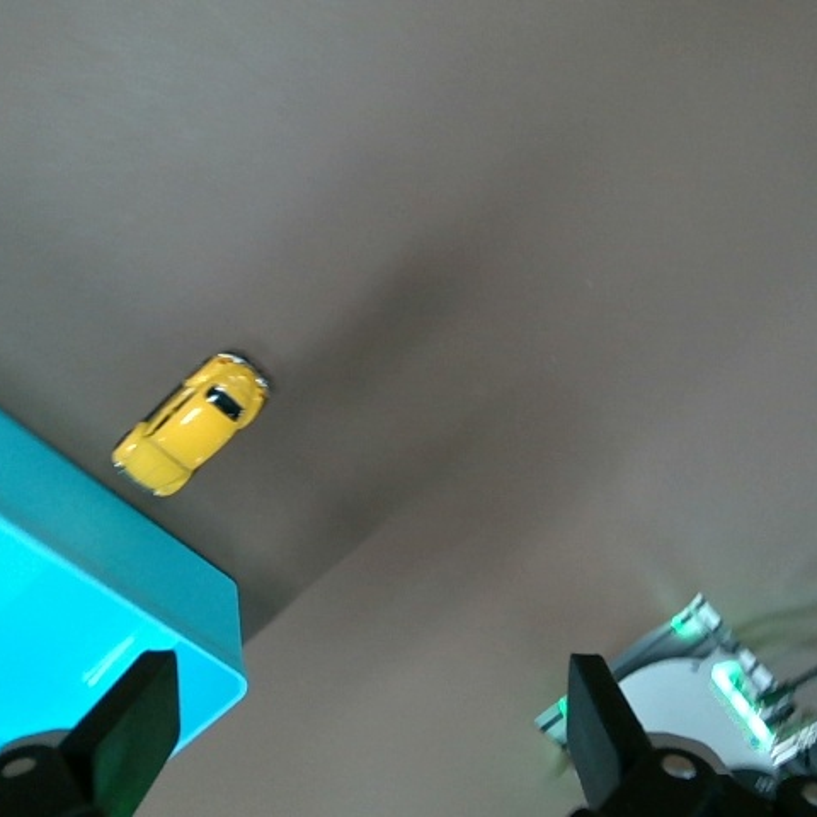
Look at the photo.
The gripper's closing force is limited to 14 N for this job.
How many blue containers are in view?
Just one

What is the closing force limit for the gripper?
14 N

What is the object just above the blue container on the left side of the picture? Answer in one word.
Car

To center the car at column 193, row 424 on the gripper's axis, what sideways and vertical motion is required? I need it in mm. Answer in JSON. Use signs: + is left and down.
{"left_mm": 129, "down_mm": -35}

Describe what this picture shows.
A small yellow toy car sits on a plain grey-brown surface near a bright blue container, with black gripper fingers at the bottom edge and a device with glowing green lights at the lower right.

